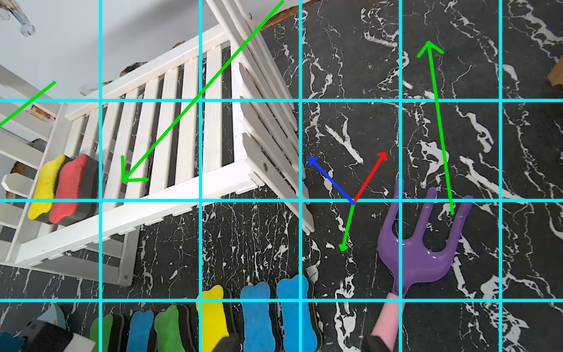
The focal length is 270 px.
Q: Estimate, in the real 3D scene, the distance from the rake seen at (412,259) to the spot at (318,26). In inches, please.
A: 15.7
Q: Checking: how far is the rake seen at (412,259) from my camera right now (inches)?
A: 10.1
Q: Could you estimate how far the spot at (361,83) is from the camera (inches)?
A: 15.5
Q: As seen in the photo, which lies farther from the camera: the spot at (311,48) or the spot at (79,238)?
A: spot at (311,48)
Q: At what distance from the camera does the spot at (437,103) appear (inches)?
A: 13.0
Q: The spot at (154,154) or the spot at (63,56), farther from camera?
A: spot at (63,56)
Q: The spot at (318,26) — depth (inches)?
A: 19.2
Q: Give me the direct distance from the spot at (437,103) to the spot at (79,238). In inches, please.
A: 16.2
